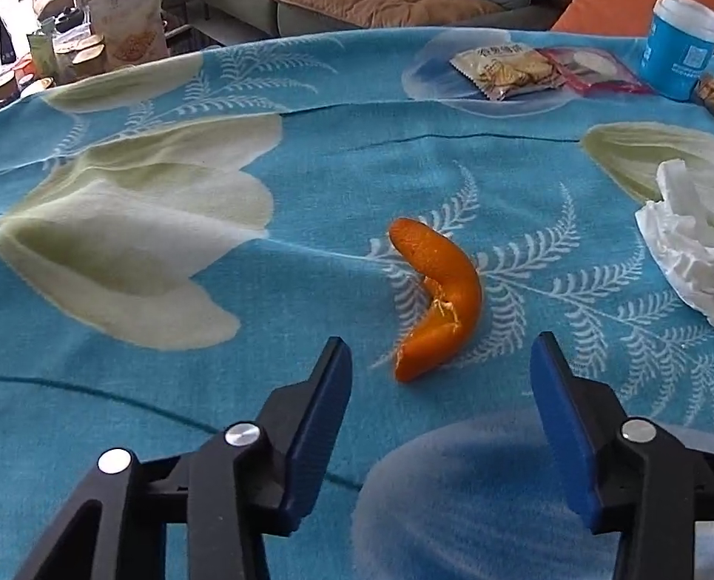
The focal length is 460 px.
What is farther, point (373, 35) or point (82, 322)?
point (373, 35)

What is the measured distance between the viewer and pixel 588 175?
205mm

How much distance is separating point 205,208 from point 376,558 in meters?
0.153

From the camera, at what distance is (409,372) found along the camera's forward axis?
0.453ft

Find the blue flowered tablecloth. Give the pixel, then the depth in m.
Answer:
[140,330], 0.157 m

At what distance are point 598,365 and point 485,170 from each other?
109 mm

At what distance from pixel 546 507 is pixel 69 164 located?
271 millimetres

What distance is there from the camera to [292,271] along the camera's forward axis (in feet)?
0.550

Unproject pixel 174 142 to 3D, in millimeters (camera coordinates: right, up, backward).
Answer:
(-99, 73, -219)

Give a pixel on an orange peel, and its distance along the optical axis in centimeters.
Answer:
(440, 298), 14.6 centimeters

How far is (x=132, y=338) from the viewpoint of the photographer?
15.5cm

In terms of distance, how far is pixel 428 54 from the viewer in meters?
0.269

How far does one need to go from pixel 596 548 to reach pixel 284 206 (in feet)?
0.581

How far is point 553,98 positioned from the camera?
247 millimetres

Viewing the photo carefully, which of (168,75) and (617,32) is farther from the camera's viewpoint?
(617,32)

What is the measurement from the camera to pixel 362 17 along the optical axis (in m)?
1.104

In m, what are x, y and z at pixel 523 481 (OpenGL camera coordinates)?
(0.049, -0.061, -0.126)

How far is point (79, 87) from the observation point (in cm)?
24.1

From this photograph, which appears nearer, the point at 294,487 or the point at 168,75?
the point at 294,487
